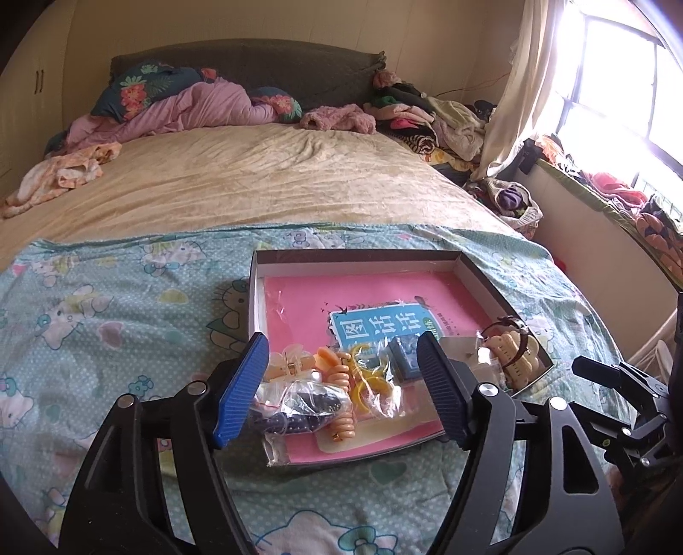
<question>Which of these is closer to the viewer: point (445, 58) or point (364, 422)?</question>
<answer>point (364, 422)</answer>
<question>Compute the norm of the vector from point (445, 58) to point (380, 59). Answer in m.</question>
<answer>0.75 m</answer>
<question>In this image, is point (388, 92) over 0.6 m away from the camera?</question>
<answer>yes</answer>
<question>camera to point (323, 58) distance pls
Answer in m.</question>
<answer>1.43 m</answer>
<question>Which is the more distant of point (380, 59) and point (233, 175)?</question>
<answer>point (380, 59)</answer>
